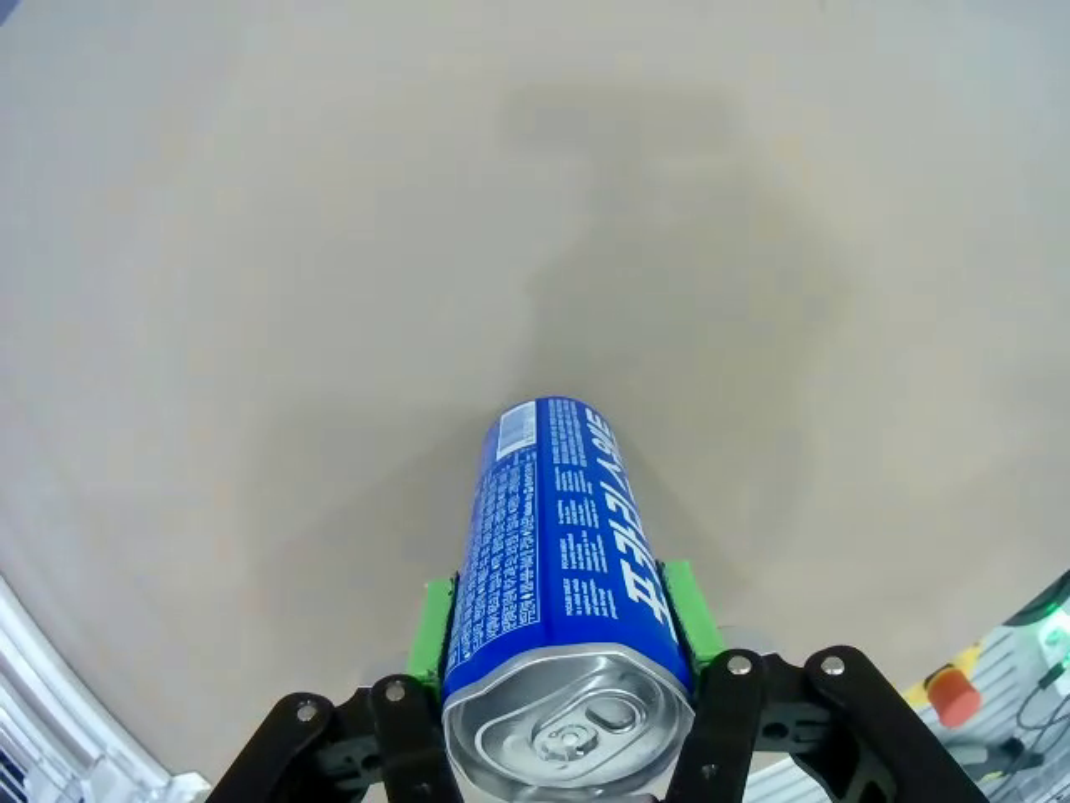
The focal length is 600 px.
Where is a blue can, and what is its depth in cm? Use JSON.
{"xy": [565, 686], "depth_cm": 11.4}
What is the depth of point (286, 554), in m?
0.259
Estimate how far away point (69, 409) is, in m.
0.237
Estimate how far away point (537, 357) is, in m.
0.228
